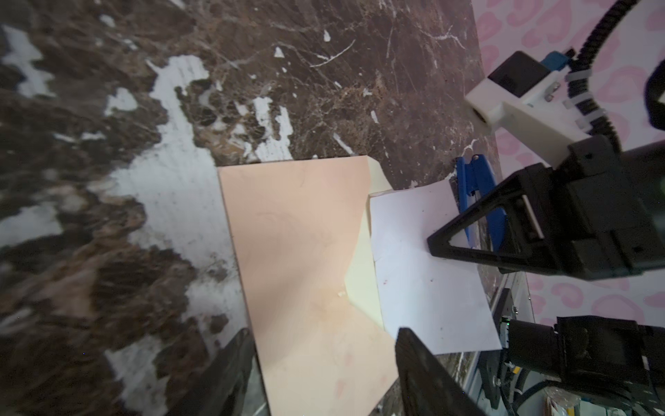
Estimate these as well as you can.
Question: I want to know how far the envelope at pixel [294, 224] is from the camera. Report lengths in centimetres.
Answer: approximately 13.5 centimetres

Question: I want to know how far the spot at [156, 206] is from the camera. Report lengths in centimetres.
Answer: approximately 9.3 centimetres

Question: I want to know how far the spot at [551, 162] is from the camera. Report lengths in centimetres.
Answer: approximately 16.8 centimetres

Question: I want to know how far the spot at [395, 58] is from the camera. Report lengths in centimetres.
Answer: approximately 23.9 centimetres

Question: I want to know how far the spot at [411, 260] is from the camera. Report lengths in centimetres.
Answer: approximately 19.5 centimetres

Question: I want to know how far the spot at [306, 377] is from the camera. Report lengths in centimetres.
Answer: approximately 13.1 centimetres

